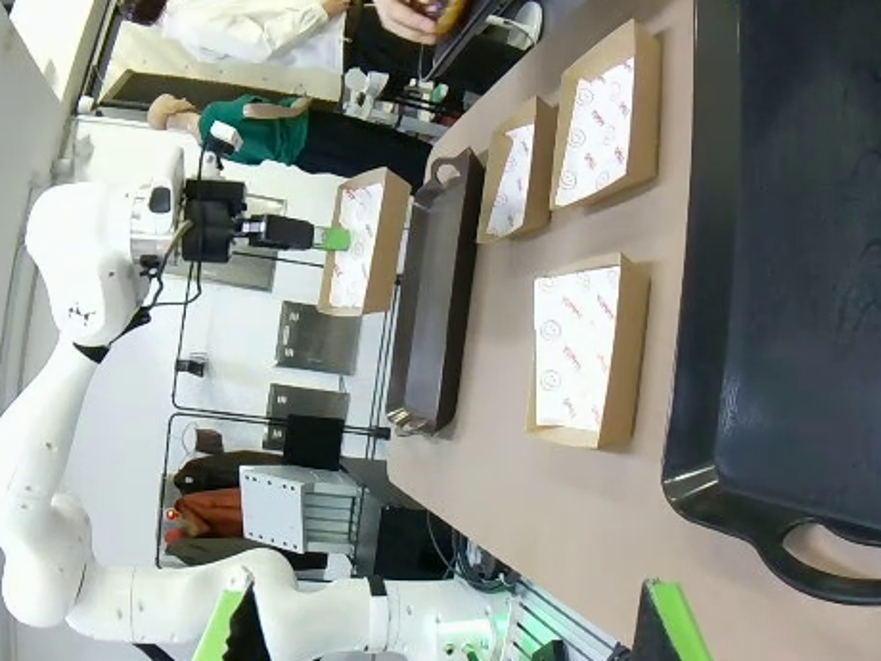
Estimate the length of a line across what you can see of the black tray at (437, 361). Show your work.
True span ≈ 41.8 cm
Opposite edges: (417, 431), (452, 158)
Span in pixels = sqrt((452 - 417)^2 + (431 - 158)^2) = 275 px
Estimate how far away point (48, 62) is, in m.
3.518
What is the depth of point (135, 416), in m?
4.192
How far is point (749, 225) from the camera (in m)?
0.385
